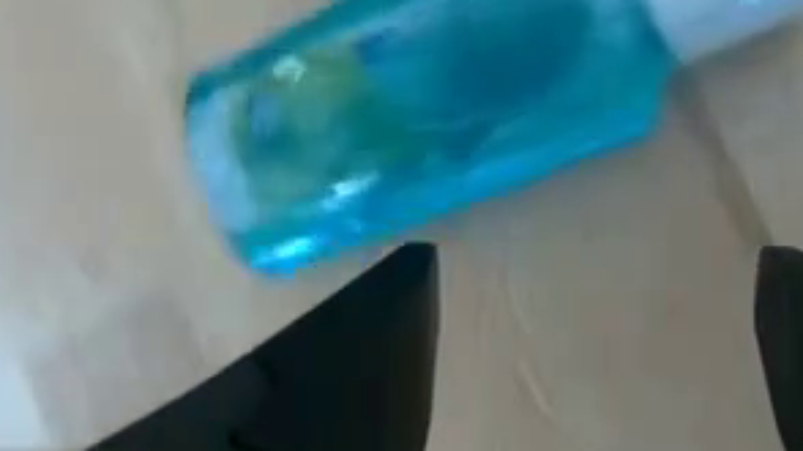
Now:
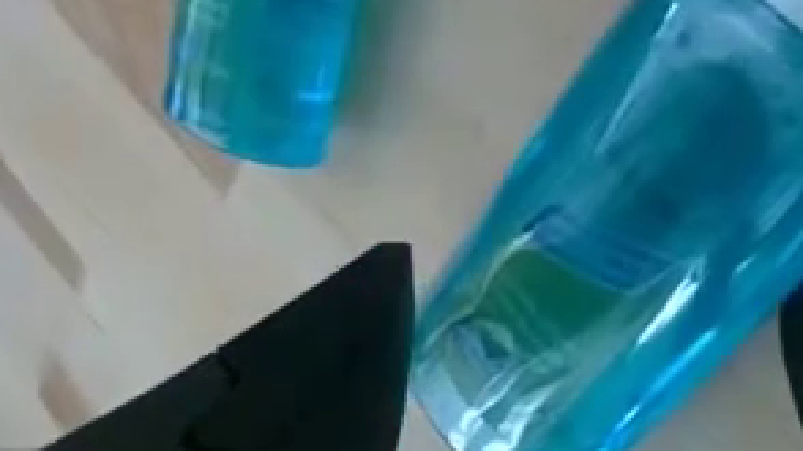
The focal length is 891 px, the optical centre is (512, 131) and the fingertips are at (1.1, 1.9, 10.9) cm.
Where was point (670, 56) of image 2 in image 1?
out of view
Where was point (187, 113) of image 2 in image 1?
out of view
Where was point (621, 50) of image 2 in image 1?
out of view
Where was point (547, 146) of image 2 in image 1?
out of view
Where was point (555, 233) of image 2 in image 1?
[376, 56]
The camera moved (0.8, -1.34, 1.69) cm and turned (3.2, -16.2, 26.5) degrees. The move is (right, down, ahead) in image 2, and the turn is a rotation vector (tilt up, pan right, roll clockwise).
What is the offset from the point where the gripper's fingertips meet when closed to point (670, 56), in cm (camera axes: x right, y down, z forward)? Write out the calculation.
Match in image 1: out of view, so can't triangulate
Depth: about 8.9 cm
Right of the camera = (x - centre x) * depth / focal length = (670 - 512) * 8.9 / 891 = 1.6 cm
Down from the camera = (y - centre y) * depth / focal length = (56 - 131) * 8.9 / 891 = -0.7 cm
Offset = (right, down, depth) - fingertips = (1.6, -0.7, 8.9) - (1.1, 1.9, 10.9) = (0.5, -2.6, -2.0) cm
If I closed now, would that point be between the fingertips? no
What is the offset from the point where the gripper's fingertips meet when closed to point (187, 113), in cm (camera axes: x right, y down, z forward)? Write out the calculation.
Match in image 1: out of view, so can't triangulate
Depth: about 12.7 cm
Right of the camera = (x - centre x) * depth / focal length = (187 - 512) * 12.7 / 891 = -4.6 cm
Down from the camera = (y - centre y) * depth / focal length = (113 - 131) * 12.7 / 891 = -0.3 cm
Offset = (right, down, depth) - fingertips = (-4.6, -0.3, 12.7) - (1.1, 1.9, 10.9) = (-5.7, -2.2, 1.8) cm
If I closed now, would that point be between the fingertips? no
